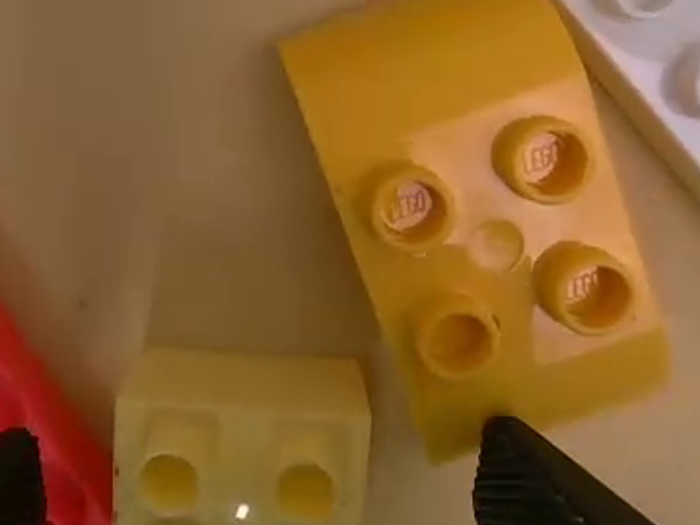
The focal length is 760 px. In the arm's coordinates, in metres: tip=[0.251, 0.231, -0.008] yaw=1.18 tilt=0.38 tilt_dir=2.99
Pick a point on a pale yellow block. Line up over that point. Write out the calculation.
Pale yellow block: at (240, 494)
Where the gripper would land: (262, 462)
Gap right in the picture ≈ -0.003 m
Gap up in the picture ≈ -0.004 m
Picture right, in the arm's axes = (cos(yaw), sin(yaw)) = (cos(1.18), sin(1.18)) = (0.381, 0.925)
Picture up, in the arm's axes = (-sin(yaw), cos(yaw)) = (-0.925, 0.381)
Move = gap right × picture right + gap up × picture up = -0.003 × (0.381, 0.925) + (-0.004) × (-0.925, 0.381) = (0.003, -0.004) m
Goal = tip + move = (0.251, 0.231) + (0.003, -0.004) = (0.254, 0.227) m
Distance to move = √(0.003² + (-0.004)²) = 0.005 m
Lined up before the move (within 0.02 m)? 0.005 < 0.02, so yes
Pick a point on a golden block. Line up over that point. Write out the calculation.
Golden block: at (475, 203)
Where the gripper would land: (262, 462)
Gap right in the picture ≈ 0.026 m
Gap up in the picture ≈ 0.032 m
Picture right, in the arm's axes = (cos(yaw), sin(yaw)) = (cos(1.18), sin(1.18)) = (0.381, 0.925)
Picture up, in the arm's axes = (-sin(yaw), cos(yaw)) = (-0.925, 0.381)
Move = gap right × picture right + gap up × picture up = 0.026 × (0.381, 0.925) + 0.032 × (-0.925, 0.381) = (-0.020, 0.036) m
Goal = tip + move = (0.251, 0.231) + (-0.020, 0.036) = (0.231, 0.267) m
Distance to move = √((-0.020)² + 0.036²) = 0.041 m
Lined up before the move (within 0.02 m)? 0.041 ≥ 0.02, so no
